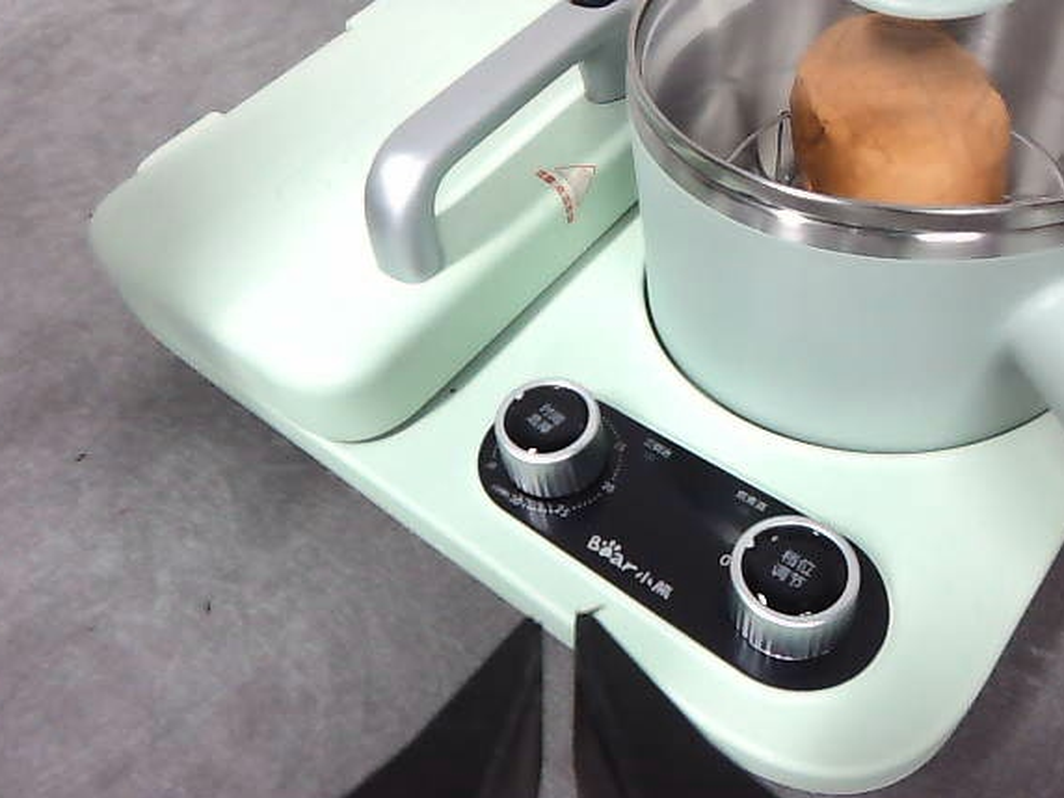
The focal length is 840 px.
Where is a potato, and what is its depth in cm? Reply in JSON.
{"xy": [901, 110], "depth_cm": 21.9}
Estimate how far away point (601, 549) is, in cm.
25.2
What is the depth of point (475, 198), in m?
0.294
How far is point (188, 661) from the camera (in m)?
0.314
